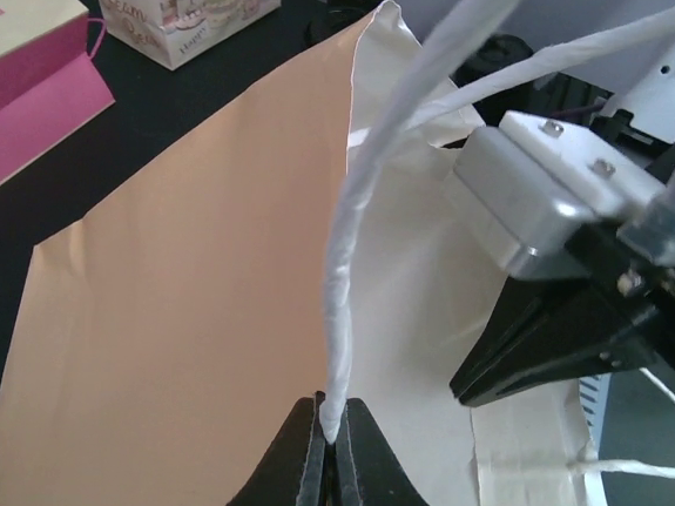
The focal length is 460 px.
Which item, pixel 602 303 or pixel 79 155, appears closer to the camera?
pixel 602 303

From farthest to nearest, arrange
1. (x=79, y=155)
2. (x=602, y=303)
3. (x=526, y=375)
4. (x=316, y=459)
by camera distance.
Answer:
(x=79, y=155) > (x=526, y=375) > (x=602, y=303) > (x=316, y=459)

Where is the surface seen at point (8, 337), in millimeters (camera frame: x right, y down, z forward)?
(-256, 66, 348)

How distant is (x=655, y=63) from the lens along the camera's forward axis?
34.9cm

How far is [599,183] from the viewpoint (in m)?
0.111

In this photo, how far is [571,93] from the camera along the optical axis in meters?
0.643

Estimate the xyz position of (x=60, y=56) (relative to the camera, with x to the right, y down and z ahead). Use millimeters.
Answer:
(-260, -184, 425)

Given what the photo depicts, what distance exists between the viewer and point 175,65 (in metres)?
0.544

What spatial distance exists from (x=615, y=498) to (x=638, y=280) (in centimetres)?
33.2

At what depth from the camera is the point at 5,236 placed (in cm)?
39.4

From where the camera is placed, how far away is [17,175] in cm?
43.0

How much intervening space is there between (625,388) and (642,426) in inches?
1.31

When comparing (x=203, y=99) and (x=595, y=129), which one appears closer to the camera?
(x=595, y=129)

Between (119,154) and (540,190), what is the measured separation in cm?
45.2

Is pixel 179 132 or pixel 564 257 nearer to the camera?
pixel 564 257

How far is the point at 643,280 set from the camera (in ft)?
0.384

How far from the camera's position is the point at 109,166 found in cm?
45.4

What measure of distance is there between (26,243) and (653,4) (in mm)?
737

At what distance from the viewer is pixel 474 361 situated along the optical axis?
0.199 metres

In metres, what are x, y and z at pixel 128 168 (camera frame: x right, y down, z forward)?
(-0.210, -0.085, 0.457)

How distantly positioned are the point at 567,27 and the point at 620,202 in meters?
0.635

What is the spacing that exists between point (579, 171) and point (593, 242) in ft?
0.058

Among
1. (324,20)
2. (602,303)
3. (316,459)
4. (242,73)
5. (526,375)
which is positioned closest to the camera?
(316,459)
